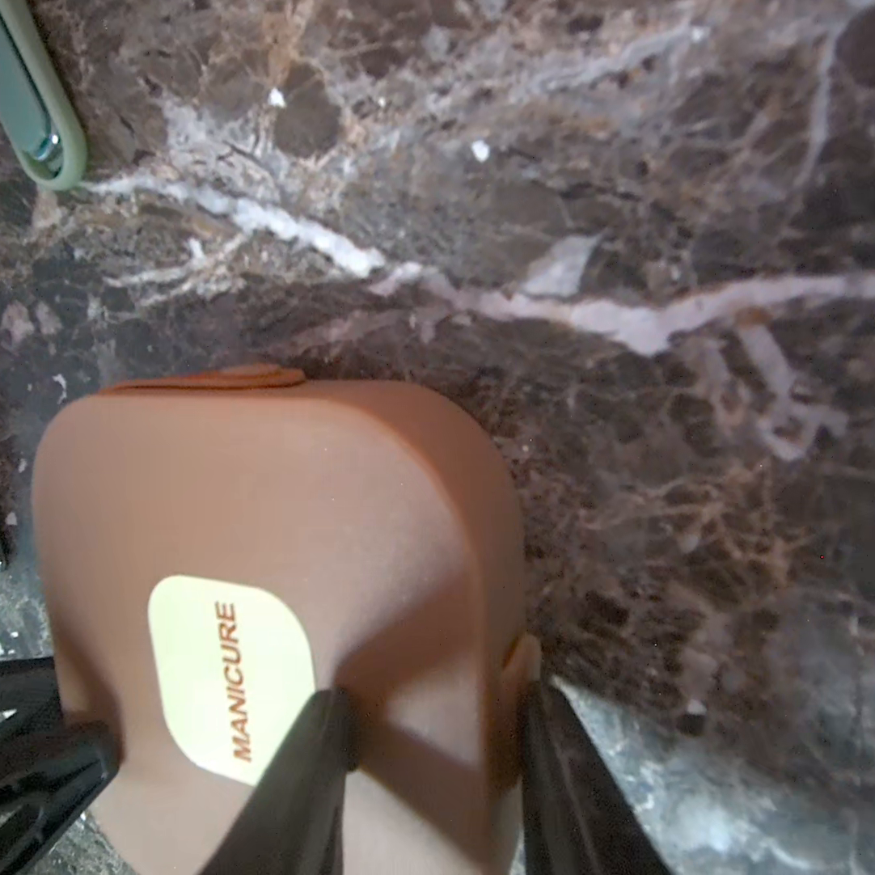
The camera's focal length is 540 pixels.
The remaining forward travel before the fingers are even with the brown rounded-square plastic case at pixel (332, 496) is 9 mm.
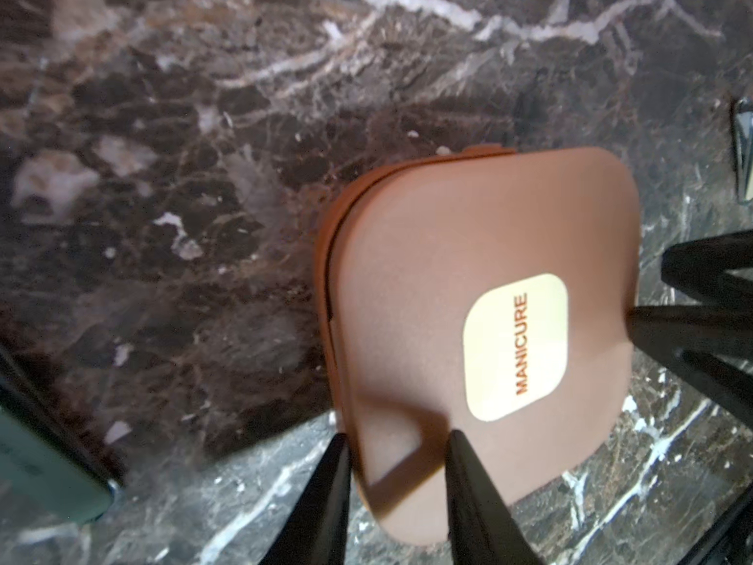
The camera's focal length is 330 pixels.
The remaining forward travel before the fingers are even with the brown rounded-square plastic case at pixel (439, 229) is 14 mm.
